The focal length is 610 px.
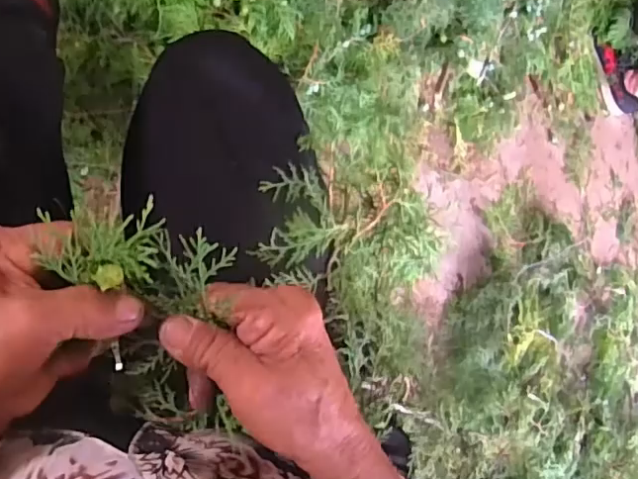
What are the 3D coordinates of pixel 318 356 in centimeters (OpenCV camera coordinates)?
(0.1, 5.4, 28.2)

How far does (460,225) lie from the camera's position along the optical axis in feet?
3.01

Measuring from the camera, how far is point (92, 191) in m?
0.68

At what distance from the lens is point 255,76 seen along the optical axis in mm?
435

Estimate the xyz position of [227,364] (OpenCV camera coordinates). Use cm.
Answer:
(-4.1, 5.8, 27.7)

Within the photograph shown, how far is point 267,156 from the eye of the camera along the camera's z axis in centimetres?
41.6

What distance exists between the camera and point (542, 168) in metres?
1.02

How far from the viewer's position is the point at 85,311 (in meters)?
0.26

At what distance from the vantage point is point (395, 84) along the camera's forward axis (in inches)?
34.22

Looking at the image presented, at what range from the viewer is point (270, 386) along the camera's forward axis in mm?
269

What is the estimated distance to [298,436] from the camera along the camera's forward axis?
27.5 centimetres
